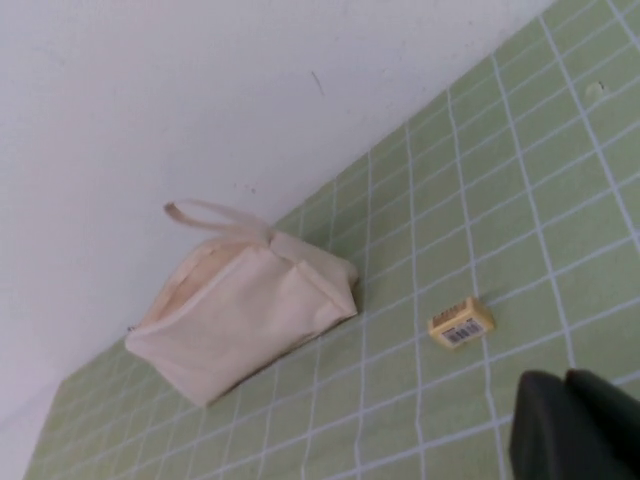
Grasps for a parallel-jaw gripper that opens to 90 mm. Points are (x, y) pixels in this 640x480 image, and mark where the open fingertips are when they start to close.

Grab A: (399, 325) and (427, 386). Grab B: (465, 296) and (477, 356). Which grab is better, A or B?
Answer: B

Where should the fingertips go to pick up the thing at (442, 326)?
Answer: [[447, 301], [488, 358]]

